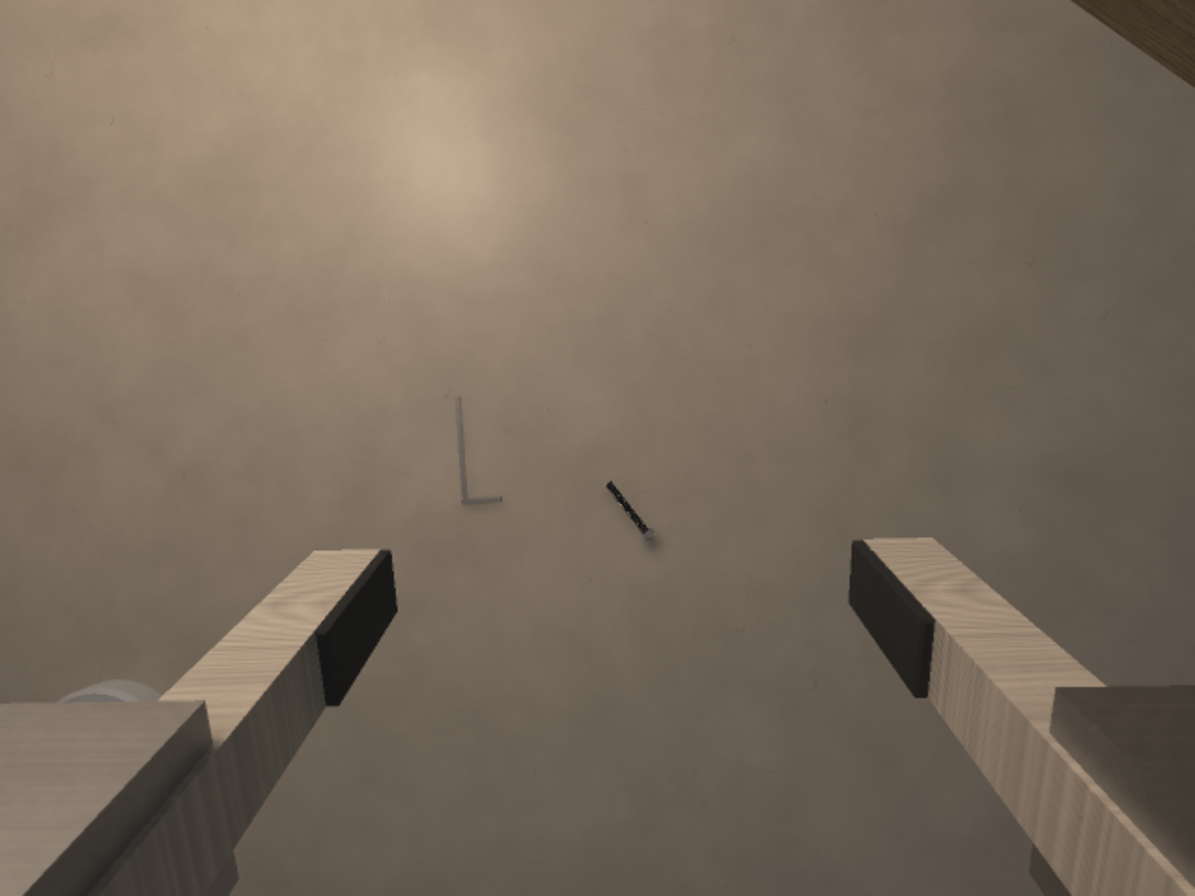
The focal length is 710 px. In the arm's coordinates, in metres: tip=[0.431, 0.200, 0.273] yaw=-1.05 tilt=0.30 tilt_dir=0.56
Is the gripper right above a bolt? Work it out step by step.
Bolt: pixel (630, 512)
Spot straight below the gripper: (624, 512)
Error right in the image ~ 0.004 m
Error up in the image ~ 0.000 m
Image right, in the arm's axes = (cos(yaw), sin(yaw)) = (cos(-1.05), sin(-1.05)) = (0.498, -0.867)
Image up, in the arm's axes = (-sin(yaw), cos(yaw)) = (0.867, 0.498)
Move = error right * image right + error up * image up = 0.004 * (0.498, -0.867) + 0.000 * (0.867, 0.498) = (0.002, -0.003) m
Target = tip + move = (0.431, 0.200) + (0.002, -0.003) = (0.433, 0.197) m
Length of the move = sqrt(0.002**2 + (-0.003)**2) = 0.004 m
Lined up (within 0.02 m)? 0.004 < 0.02, so yes
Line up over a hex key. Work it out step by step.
Hex key: pixel (462, 463)
Spot straight below the gripper: (624, 512)
Error right in the image ~ -0.100 m
Error up in the image ~ 0.032 m
Image right, in the arm's axes = (cos(yaw), sin(yaw)) = (cos(-1.05), sin(-1.05)) = (0.498, -0.867)
Image up, in the arm's axes = (-sin(yaw), cos(yaw)) = (0.867, 0.498)
Move = error right * image right + error up * image up = -0.100 * (0.498, -0.867) + 0.032 * (0.867, 0.498) = (-0.022, 0.103) m
Target = tip + move = (0.431, 0.200) + (-0.022, 0.103) = (0.409, 0.303) m
Length of the move = sqrt((-0.022)**2 + 0.103**2) = 0.105 m
Lined up to begin with (within 0.02 m)? 0.105 >= 0.02, so no
